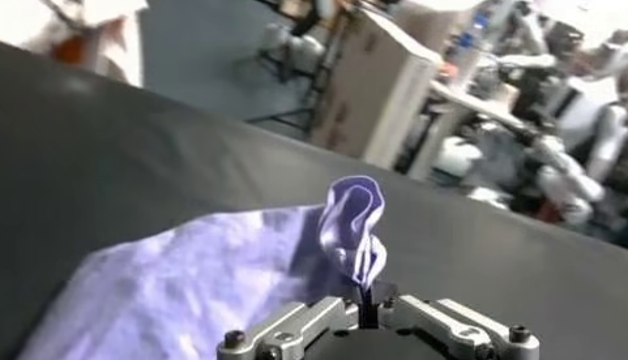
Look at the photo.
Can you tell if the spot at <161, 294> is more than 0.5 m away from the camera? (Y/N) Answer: N
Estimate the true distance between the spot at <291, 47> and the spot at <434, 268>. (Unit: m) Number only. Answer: 3.16
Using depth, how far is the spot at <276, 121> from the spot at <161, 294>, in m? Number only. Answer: 2.41
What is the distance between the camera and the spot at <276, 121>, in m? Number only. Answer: 2.64
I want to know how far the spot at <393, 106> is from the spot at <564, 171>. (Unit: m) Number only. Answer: 0.91
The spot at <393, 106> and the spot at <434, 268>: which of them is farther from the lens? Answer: spot at <393, 106>
